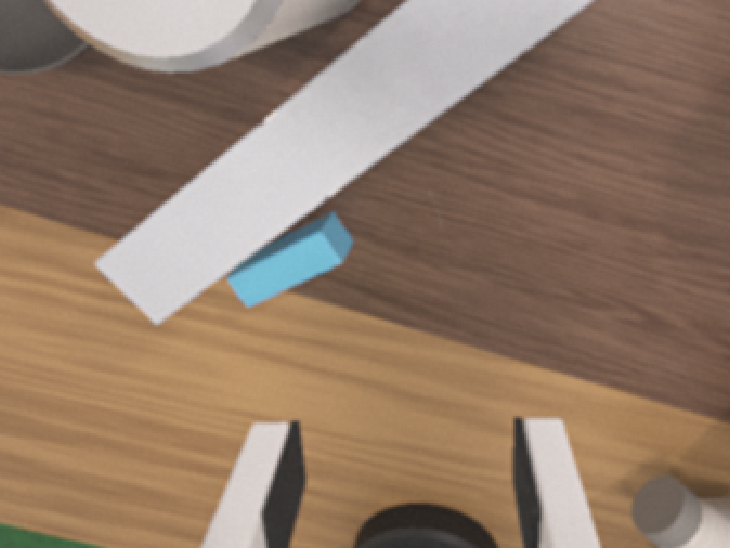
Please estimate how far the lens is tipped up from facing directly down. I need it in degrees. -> 31
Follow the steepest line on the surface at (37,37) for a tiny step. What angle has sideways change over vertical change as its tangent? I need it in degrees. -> 34
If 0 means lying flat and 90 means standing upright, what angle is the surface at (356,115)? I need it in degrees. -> 0
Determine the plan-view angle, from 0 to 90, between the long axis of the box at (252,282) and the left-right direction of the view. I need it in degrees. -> 32
